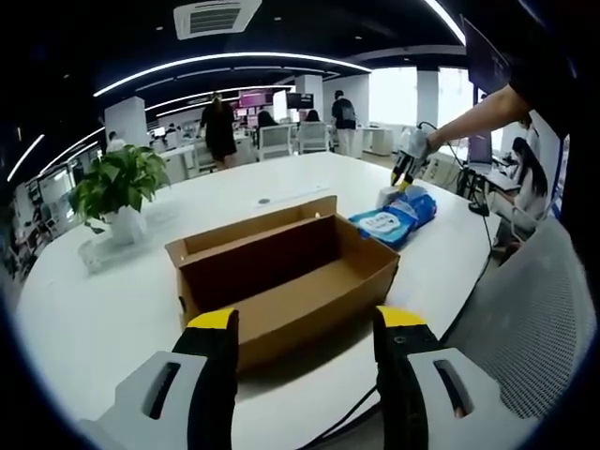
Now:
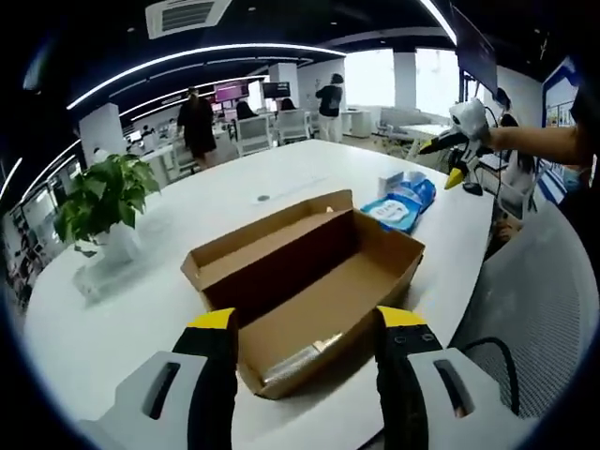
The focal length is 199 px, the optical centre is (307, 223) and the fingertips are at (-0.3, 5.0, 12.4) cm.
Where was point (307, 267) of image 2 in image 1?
[284, 264]
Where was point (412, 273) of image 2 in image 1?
[387, 282]
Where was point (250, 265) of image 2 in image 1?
[227, 252]
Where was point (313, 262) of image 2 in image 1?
[290, 261]
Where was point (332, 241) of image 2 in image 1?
[311, 243]
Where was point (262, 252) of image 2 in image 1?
[241, 243]
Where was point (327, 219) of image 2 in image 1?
[307, 221]
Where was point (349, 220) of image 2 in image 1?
[331, 226]
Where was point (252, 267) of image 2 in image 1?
[229, 254]
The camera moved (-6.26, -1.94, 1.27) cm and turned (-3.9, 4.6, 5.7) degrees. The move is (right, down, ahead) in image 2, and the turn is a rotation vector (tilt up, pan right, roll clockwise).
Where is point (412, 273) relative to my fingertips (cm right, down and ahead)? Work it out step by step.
In image 1: (387, 282)
Lens distortion: too large to triangulate
Estimated depth ≈ 26.2 cm
Right of the camera ≈ 15.7 cm
Down from the camera ≈ 7.5 cm
From the fingertips = (right, down, depth) - fingertips = (15.7, 7.5, 26.2) - (-0.3, 5.0, 12.4) = (16.0, 2.5, 13.8) cm
Between the fingers? no
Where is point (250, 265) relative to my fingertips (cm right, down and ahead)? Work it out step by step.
In image 1: (227, 252)
Lens distortion: too large to triangulate
Estimated depth ≈ 25.9 cm
Right of the camera ≈ -7.8 cm
Down from the camera ≈ 5.8 cm
From the fingertips = (right, down, depth) - fingertips = (-7.8, 5.8, 25.9) - (-0.3, 5.0, 12.4) = (-7.5, 0.8, 13.5) cm
Between the fingers? no
